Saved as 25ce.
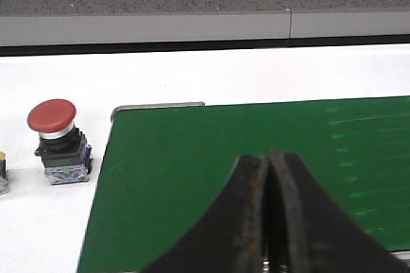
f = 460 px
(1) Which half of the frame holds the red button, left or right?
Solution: left
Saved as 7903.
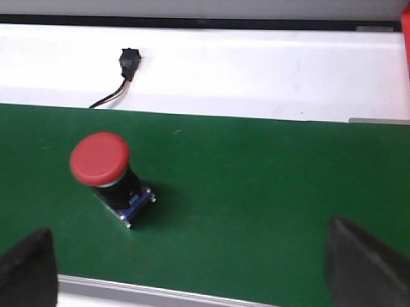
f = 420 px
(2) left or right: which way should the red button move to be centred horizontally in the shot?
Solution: right
